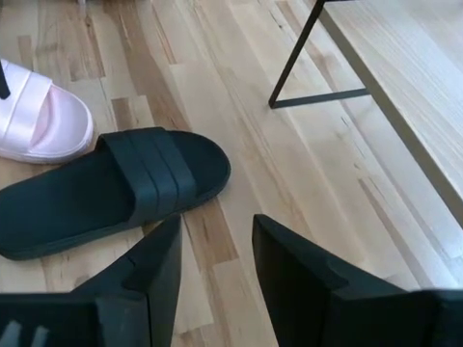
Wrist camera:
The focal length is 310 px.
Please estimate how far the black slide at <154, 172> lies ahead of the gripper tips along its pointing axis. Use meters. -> 0.176 m
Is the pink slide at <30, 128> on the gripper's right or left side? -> left
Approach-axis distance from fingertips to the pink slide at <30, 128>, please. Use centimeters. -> 20.8 cm
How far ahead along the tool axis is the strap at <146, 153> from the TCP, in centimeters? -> 18.9 cm
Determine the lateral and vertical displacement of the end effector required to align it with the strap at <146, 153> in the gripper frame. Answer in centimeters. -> left: 5.6 cm, down: 3.0 cm
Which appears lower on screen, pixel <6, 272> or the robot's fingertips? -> pixel <6, 272>
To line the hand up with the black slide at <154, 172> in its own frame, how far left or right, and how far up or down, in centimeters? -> left: 4.6 cm, down: 4.3 cm
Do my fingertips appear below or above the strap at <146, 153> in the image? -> below
